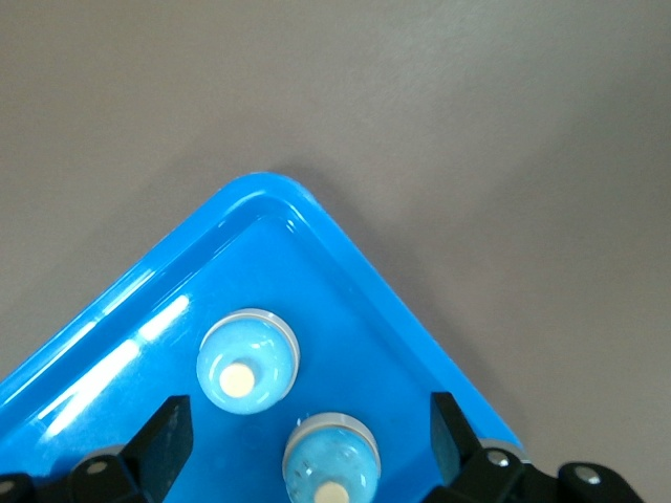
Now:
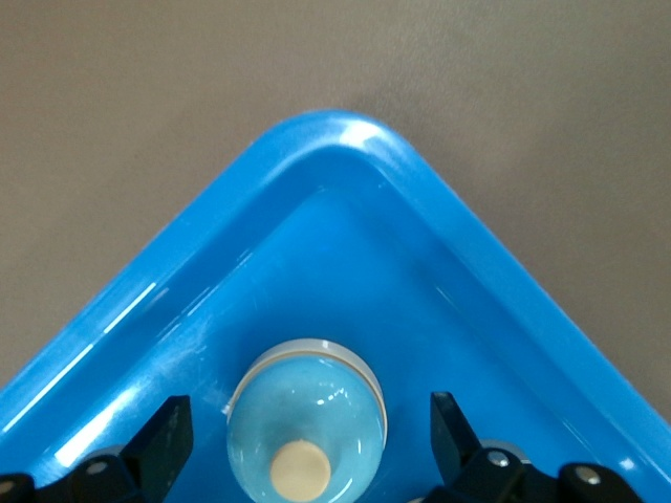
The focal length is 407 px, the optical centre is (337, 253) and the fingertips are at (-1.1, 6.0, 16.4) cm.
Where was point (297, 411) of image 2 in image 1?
[240, 348]
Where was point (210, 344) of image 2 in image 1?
[192, 308]
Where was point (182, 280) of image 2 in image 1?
[174, 268]
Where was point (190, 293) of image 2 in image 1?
[179, 276]
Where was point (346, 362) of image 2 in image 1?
[275, 324]
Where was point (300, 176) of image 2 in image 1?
[249, 210]
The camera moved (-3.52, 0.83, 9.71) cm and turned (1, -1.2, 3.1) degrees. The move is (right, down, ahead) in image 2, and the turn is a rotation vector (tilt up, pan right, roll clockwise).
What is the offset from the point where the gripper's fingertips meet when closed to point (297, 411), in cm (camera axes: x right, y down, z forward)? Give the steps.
Same point in image 1: (240, 348)
Lens distortion: small
Corrected for the turn = (240, 348) rotated by (-1, 1.2, -3.1) degrees = (254, 360)
Parallax in y = 360 - 411 = -51 px
Pixels from centre = 360 - 253 = 107 px
Depth = (focal length * move down - pixels from centre * move ahead) / parallax = (407 * 0.83 - 107 * 9.71) / (-51) = (337.81 - 1038.97) / (-51) = -701.16 / (-51) = 13.7 cm
Right of the camera = (x - centre x) * depth / focal length = (297 - 337) * 13.7 / 407 = -1.3 cm
Down from the camera = (y - centre y) * depth / focal length = (411 - 253) * 13.7 / 407 = 5.3 cm
From the fingertips = (right, down, depth) - fingertips = (-1.3, 5.3, 13.7) - (-1.1, 6.0, 16.4) = (-0.2, -0.7, -2.7) cm
Is that point where the fingertips would close? yes
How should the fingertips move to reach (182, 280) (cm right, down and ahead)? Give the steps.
Same point in image 1: (174, 268)
Lens distortion: small
Corrected for the turn = (174, 268) rotated by (-1, 1.2, -3.1) degrees = (185, 283)
Parallax in x = 185 - 182 = 3 px, too small to triangulate
Depth ≈ 14.5 cm
Right of the camera = (x - centre x) * depth / focal length = (182 - 337) * 14.5 / 407 = -5.5 cm
Down from the camera = (y - centre y) * depth / focal length = (280 - 253) * 14.5 / 407 = 1.0 cm
From the fingertips = (right, down, depth) - fingertips = (-5.5, 1.0, 14.5) - (-1.1, 6.0, 16.4) = (-4.4, -5.0, -1.9) cm
Is that point where the fingertips would close? no
